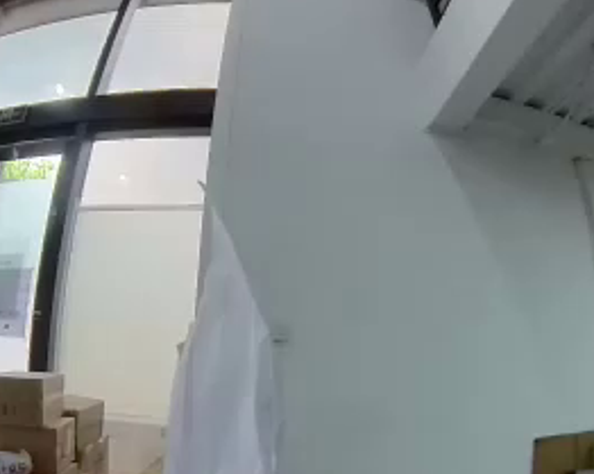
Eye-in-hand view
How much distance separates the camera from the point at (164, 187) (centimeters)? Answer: 204.2
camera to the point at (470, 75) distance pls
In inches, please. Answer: 60.5
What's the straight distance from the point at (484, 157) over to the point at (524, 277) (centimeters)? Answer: 70.9
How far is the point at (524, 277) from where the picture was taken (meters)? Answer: 1.649
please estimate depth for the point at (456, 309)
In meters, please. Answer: 1.554
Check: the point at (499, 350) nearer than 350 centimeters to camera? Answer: Yep.
